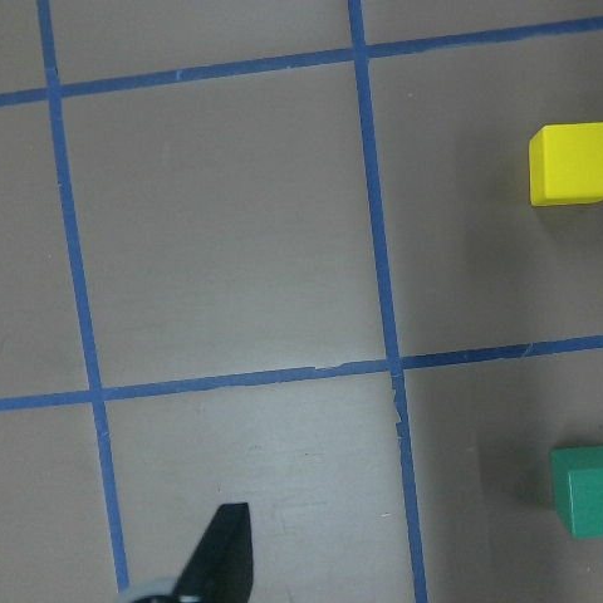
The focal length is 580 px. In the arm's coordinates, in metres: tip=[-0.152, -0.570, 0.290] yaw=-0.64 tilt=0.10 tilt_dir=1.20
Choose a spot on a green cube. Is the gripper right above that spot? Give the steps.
Green cube: pixel (592, 474)
Where the gripper would land: (408, 370)
Offset right in the image ~ 0.126 m
Offset up in the image ~ -0.068 m
Image right, in the arm's axes = (cos(yaw), sin(yaw)) = (cos(-0.64), sin(-0.64)) = (0.802, -0.597)
Image up, in the arm's axes = (-sin(yaw), cos(yaw)) = (0.597, 0.802)
Move = offset right * image right + offset up * image up = 0.126 * (0.802, -0.597) + (-0.068) * (0.597, 0.802) = (0.060, -0.130) m
Goal = tip + move = (-0.152, -0.570) + (0.060, -0.130) = (-0.092, -0.700) m
Length of the move = sqrt(0.060**2 + (-0.130)**2) = 0.143 m
Lined up (within 0.02 m)? 0.143 >= 0.02, so no
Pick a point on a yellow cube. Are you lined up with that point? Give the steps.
Yellow cube: pixel (572, 156)
Where the gripper would land: (408, 370)
Offset right in the image ~ 0.112 m
Offset up in the image ~ 0.149 m
Image right, in the arm's axes = (cos(yaw), sin(yaw)) = (cos(-0.64), sin(-0.64)) = (0.802, -0.597)
Image up, in the arm's axes = (-sin(yaw), cos(yaw)) = (0.597, 0.802)
Move = offset right * image right + offset up * image up = 0.112 * (0.802, -0.597) + 0.149 * (0.597, 0.802) = (0.179, 0.053) m
Goal = tip + move = (-0.152, -0.570) + (0.179, 0.053) = (0.027, -0.517) m
Length of the move = sqrt(0.179**2 + 0.053**2) = 0.187 m
Lined up (within 0.02 m)? 0.187 >= 0.02, so no
